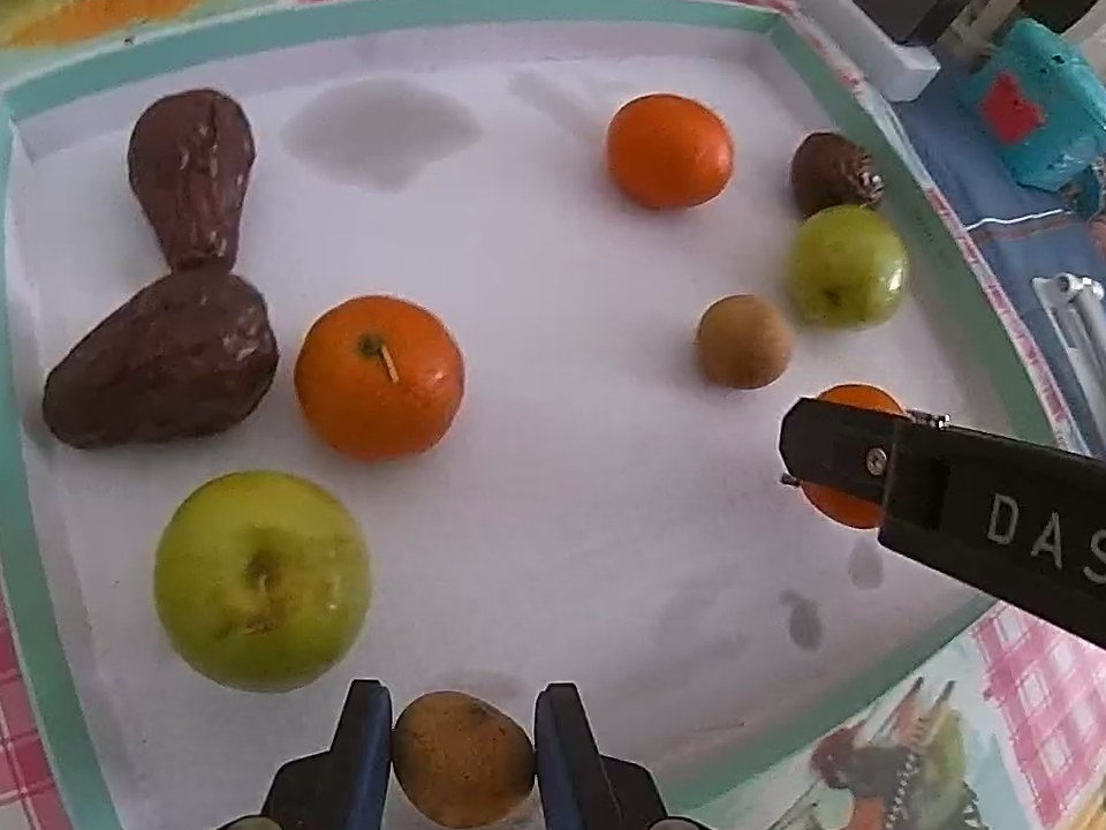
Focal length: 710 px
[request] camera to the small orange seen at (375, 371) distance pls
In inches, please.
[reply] 5.4 inches
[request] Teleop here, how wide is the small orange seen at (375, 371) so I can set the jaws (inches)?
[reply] 1.4 inches
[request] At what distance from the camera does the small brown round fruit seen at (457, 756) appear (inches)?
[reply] 4.5 inches
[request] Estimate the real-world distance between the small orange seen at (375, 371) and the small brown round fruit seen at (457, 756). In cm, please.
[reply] 7.5 centimetres
